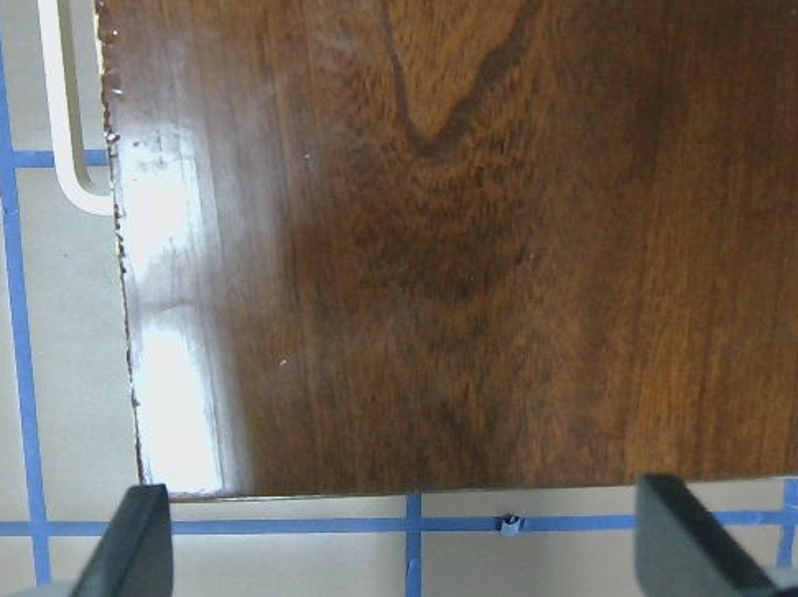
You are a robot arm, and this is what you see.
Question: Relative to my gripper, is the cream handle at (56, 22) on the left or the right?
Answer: Left

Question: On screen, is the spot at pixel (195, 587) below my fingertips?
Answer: Yes

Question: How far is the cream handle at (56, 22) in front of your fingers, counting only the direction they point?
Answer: 13.3 cm

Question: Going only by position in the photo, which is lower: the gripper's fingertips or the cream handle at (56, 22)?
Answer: The gripper's fingertips

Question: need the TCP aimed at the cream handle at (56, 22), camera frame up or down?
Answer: Up

